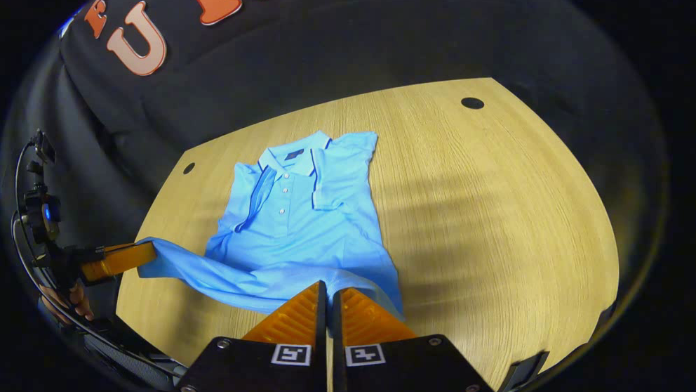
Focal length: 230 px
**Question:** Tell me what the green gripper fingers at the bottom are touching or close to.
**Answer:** The fingers are orange, not green; they're at the shirt's hem.

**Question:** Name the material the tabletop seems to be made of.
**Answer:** Wood or wood-look laminate

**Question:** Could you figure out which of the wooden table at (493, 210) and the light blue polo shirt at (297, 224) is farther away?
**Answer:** light blue polo shirt

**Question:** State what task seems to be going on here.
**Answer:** Folding or spreading out a shirt with two grippers

